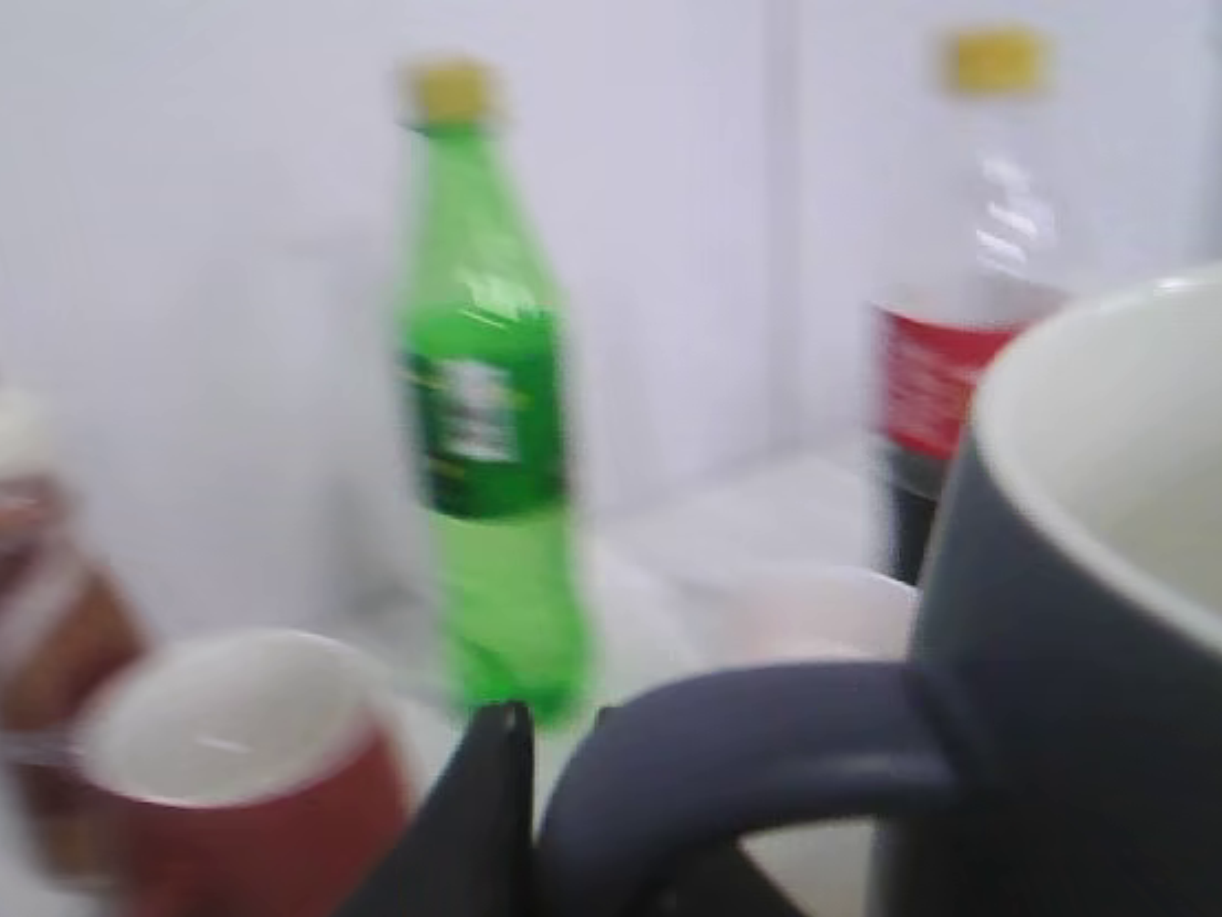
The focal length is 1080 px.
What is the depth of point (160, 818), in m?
0.273
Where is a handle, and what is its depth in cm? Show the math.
Location: (719, 756)
Opposite edges: (542, 914), (911, 674)
Span in pixels = sqrt((911 - 542)^2 + (914 - 674)^2) = 440 px
Real span ≈ 3.4 cm
Depth = focal length * real span / span in pixels = 1080 * 3.4 / 440 = 8.3 cm
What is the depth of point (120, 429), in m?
0.425
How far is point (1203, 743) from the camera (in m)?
0.062
